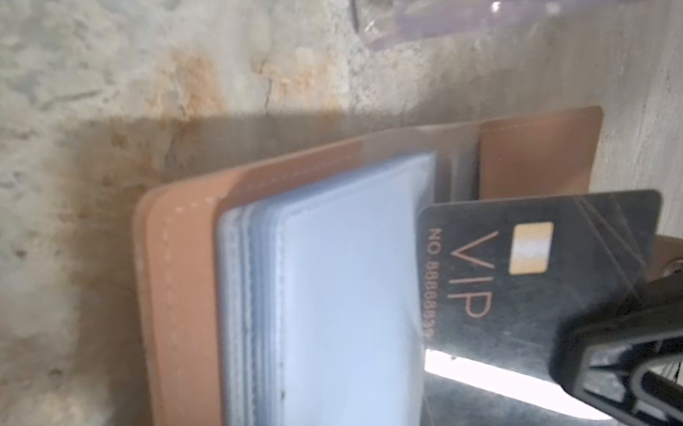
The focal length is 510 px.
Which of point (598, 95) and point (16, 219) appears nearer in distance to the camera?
point (16, 219)

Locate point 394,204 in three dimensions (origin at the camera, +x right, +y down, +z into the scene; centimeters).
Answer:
(1.0, -0.1, 10.8)

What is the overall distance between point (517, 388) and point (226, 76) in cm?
10.0

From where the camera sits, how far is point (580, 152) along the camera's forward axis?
0.514 feet

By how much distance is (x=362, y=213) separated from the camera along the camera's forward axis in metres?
0.100

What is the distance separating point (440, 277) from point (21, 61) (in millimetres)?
93

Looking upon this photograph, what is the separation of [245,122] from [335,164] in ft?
0.066

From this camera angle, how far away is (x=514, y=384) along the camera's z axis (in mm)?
131

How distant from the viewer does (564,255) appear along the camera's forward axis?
0.124m

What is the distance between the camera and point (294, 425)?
9.2cm

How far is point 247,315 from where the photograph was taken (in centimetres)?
8.1

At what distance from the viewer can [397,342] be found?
11.6 centimetres

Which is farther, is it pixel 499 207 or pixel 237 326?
pixel 499 207

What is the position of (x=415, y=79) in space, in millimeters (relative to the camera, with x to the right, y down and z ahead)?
(16, -28, 123)

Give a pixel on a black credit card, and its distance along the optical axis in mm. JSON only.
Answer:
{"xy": [529, 321], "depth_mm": 127}

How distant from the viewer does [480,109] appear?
0.502ft

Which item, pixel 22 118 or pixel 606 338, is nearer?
pixel 22 118

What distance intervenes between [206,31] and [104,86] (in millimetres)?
19
